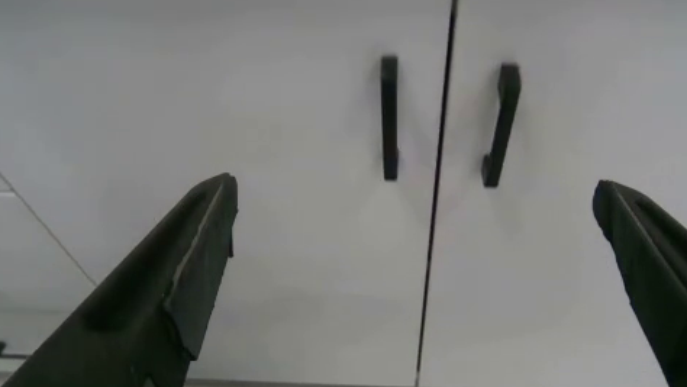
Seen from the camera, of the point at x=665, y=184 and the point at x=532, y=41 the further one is the point at x=665, y=184.
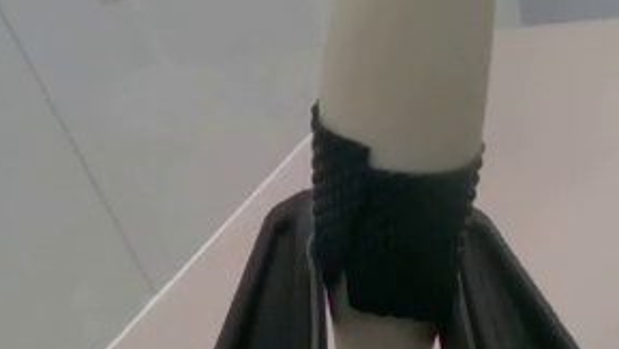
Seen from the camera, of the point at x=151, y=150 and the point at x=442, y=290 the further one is the point at x=151, y=150.
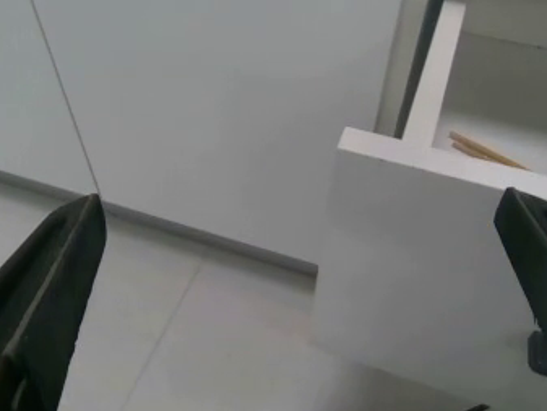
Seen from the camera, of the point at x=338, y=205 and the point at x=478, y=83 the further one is the point at x=478, y=83.
